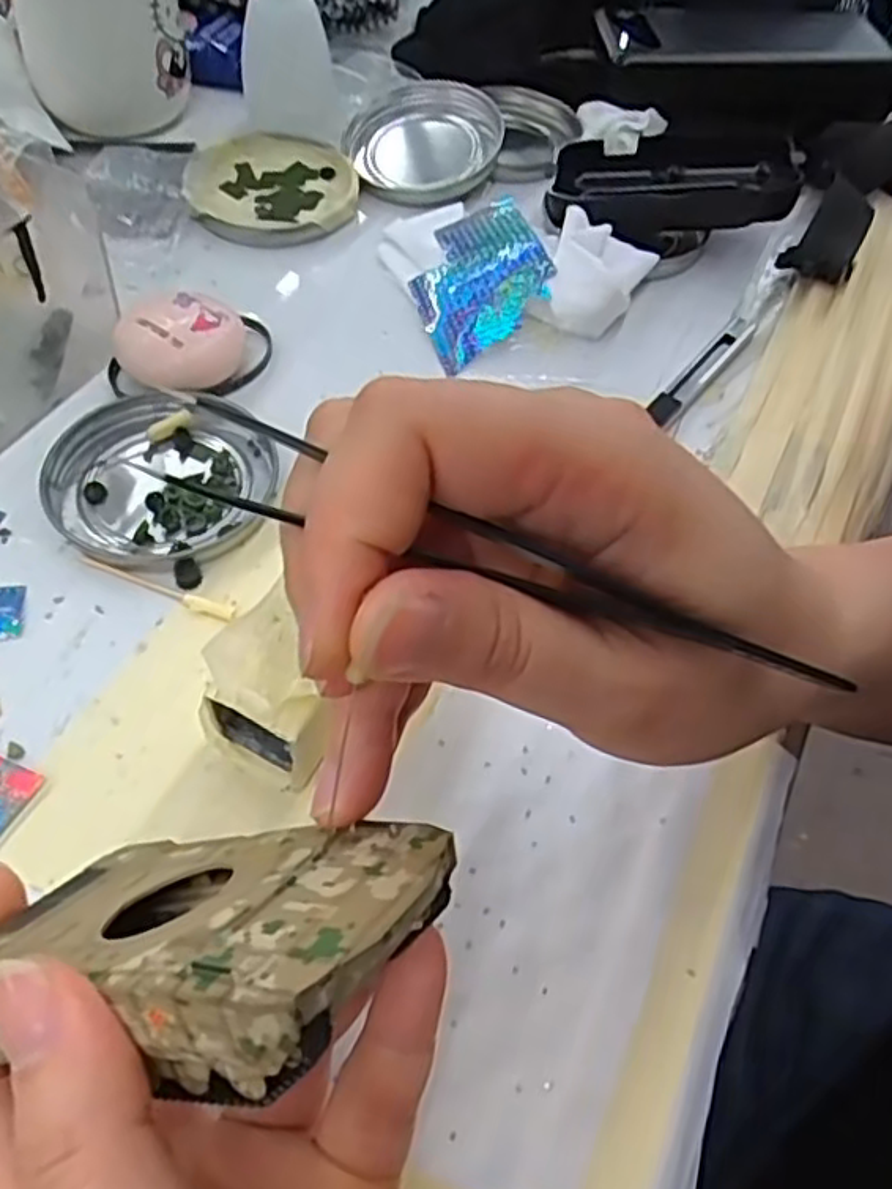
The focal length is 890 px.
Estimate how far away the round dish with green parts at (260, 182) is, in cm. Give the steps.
Edge pixels: (182, 188), (359, 188)
Actual size ≈ 8.5 cm
Size in the image = 359 - 182 = 177 px
Distance = focal length * actual size / size in the image = 890 * 8.5 / 177 = 42.7 cm
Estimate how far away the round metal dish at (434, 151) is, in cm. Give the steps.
Edge pixels: (343, 141), (503, 141)
Actual size ≈ 8.0 cm
Size in the image = 503 - 343 = 160 px
Distance = focal length * actual size / size in the image = 890 * 8.0 / 160 = 44.5 cm
